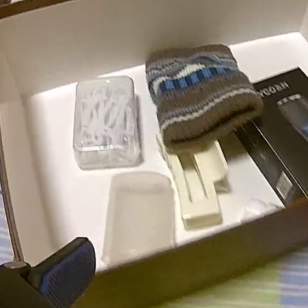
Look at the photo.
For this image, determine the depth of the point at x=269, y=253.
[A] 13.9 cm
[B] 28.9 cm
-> [B] 28.9 cm
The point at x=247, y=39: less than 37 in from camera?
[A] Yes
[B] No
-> [A] Yes
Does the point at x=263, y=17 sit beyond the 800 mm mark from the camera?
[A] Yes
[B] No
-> [B] No
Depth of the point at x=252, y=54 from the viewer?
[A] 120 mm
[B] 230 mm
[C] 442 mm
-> [C] 442 mm
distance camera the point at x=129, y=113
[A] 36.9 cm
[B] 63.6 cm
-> [A] 36.9 cm
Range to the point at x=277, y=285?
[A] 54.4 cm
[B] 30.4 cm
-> [B] 30.4 cm
